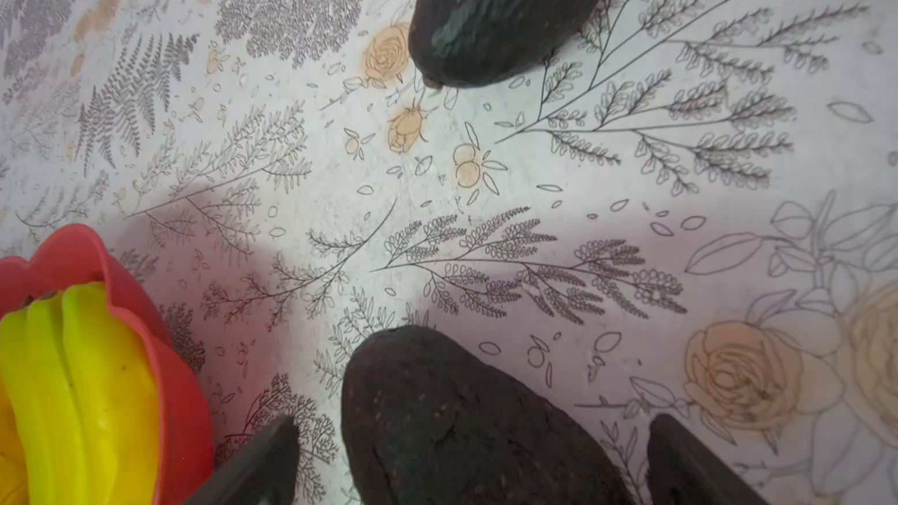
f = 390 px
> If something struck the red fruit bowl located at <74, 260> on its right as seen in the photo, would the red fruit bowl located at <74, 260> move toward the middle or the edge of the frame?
the edge
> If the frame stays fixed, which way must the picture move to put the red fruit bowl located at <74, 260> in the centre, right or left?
right
